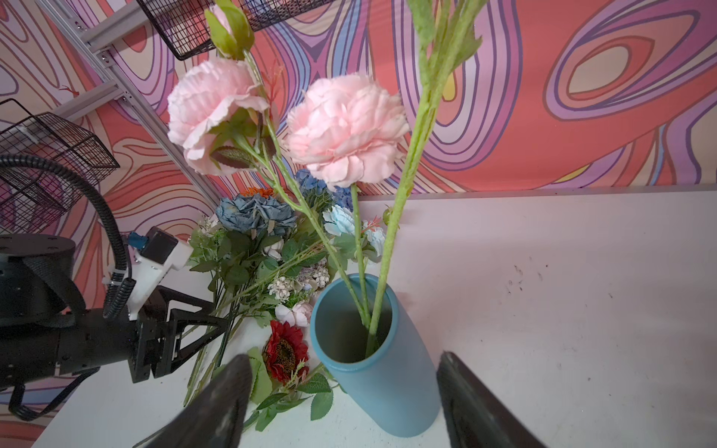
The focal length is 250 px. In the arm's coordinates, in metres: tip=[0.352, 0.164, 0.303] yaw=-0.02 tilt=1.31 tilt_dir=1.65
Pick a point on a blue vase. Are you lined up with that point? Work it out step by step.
Blue vase: pixel (389, 381)
Where the gripper would land if lowered straight down: below the picture
Gap right in the picture ~ -0.002 m
Gap up in the picture ~ 0.030 m
Picture right, in the arm's axes = (cos(yaw), sin(yaw)) = (cos(-0.02), sin(-0.02)) = (1.000, -0.020)
Picture up, in the arm's axes = (-sin(yaw), cos(yaw)) = (0.020, 1.000)
Move = gap right * picture right + gap up * picture up = -0.002 * (1.000, -0.020) + 0.030 * (0.020, 1.000) = (-0.001, 0.030) m
New position = tip + move = (0.352, 0.164) + (-0.001, 0.030) = (0.351, 0.194) m
Distance to move = sqrt((-0.001)**2 + 0.030**2) = 0.030 m
Lined up (within 0.02 m)? 0.030 >= 0.02, so no
